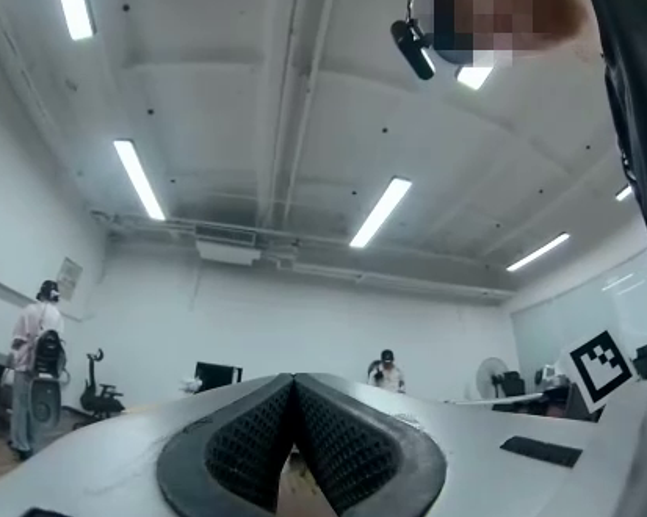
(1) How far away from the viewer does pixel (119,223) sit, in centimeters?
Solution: Maybe 286.3 cm.
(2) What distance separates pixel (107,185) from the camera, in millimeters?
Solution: Roughly 2571 mm from the viewpoint.
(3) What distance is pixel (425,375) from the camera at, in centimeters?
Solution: Estimated at 387.2 cm.
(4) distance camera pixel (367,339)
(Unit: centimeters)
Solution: The camera is 393.0 cm from pixel (367,339).
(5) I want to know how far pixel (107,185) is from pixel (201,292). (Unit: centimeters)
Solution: I'd say 226.1 cm.
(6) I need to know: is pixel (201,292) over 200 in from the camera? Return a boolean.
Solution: false
